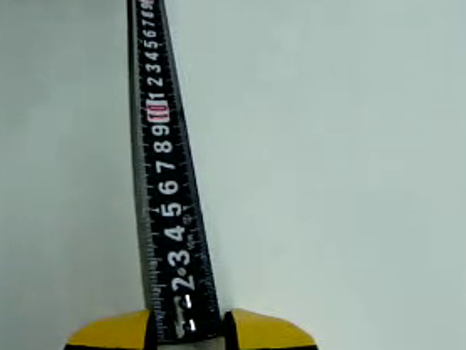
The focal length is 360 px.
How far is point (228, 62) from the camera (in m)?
0.199
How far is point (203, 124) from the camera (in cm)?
17.6
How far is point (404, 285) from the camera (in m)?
0.130
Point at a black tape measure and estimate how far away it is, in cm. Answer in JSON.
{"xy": [176, 258], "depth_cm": 12.6}
